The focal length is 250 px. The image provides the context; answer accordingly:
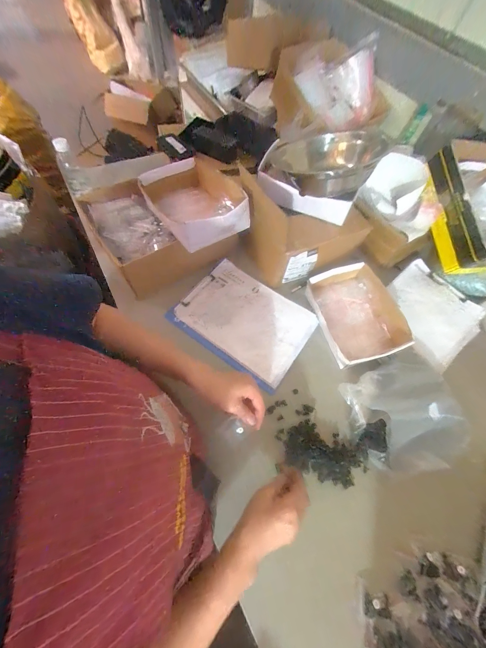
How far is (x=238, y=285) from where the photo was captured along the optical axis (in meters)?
0.641

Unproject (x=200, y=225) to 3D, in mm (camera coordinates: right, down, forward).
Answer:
(-82, -189, 470)

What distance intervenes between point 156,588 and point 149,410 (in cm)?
15.3

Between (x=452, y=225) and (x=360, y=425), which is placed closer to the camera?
(x=360, y=425)

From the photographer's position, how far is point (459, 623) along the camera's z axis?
0.387 meters

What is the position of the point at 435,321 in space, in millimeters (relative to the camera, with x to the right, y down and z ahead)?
(491, -6, 631)

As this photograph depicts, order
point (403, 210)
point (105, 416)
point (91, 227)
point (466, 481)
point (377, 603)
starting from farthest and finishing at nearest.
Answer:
point (403, 210) → point (91, 227) → point (466, 481) → point (377, 603) → point (105, 416)

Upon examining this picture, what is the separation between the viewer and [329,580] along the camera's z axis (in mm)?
405

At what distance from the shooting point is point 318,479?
0.467 metres

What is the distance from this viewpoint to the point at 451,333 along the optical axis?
614mm

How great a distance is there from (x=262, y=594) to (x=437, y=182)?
2.974 ft

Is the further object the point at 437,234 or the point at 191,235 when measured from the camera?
the point at 437,234

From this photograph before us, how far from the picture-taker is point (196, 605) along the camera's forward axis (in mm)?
294

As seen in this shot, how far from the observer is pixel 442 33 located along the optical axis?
61.8 centimetres

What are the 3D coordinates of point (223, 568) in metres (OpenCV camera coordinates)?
(-0.025, 0.313, 0.316)

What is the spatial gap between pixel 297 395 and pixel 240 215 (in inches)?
15.53

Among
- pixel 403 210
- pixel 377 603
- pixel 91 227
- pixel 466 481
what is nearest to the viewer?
pixel 377 603

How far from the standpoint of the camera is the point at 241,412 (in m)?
0.443

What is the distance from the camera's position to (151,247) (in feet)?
1.878

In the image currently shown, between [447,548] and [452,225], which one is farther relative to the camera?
[452,225]

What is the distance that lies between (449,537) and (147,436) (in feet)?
1.862

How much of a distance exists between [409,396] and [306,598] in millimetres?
379

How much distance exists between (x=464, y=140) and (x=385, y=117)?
8.99 inches
